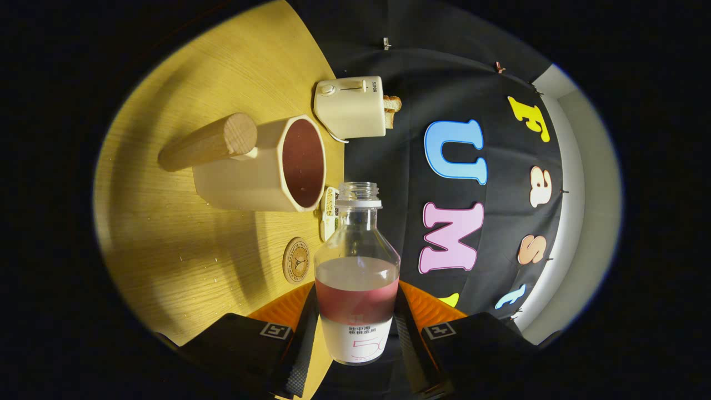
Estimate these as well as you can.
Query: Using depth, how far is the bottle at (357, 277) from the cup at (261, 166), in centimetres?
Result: Close to 9.9 centimetres.
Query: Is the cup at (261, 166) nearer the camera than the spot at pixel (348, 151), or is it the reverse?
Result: The cup at (261, 166) is in front.
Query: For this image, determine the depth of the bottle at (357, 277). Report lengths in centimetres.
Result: Roughly 10.1 centimetres from the viewpoint.
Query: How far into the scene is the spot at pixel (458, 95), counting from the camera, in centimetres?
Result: It's roughly 66.1 centimetres from the lens.
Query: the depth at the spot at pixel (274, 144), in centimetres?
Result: Roughly 9.8 centimetres from the viewpoint.
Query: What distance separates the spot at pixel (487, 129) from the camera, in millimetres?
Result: About 659 millimetres from the camera.
